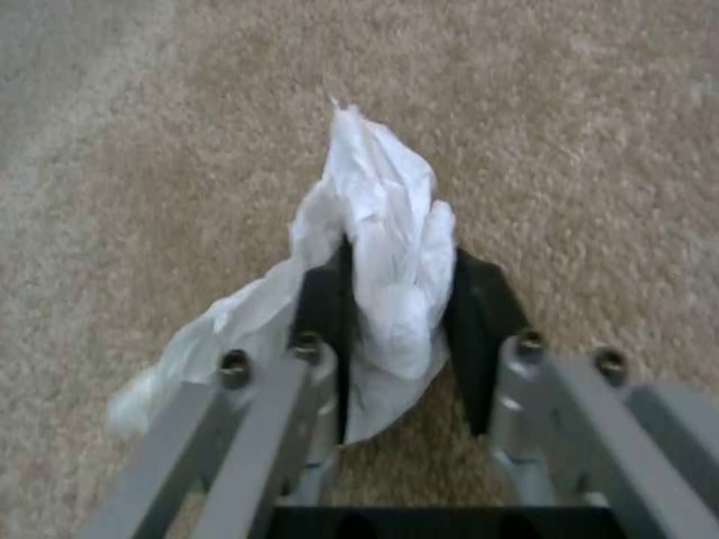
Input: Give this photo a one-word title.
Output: Tissue
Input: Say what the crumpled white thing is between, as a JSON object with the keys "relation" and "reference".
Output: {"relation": "between", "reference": "black gripper fingertips"}
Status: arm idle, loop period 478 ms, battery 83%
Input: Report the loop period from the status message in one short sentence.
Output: The loop period is 478 ms.
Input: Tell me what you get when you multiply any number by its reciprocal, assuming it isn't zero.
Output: Always one
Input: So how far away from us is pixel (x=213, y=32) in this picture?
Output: 18.5cm
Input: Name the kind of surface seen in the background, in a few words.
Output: Beige carpet
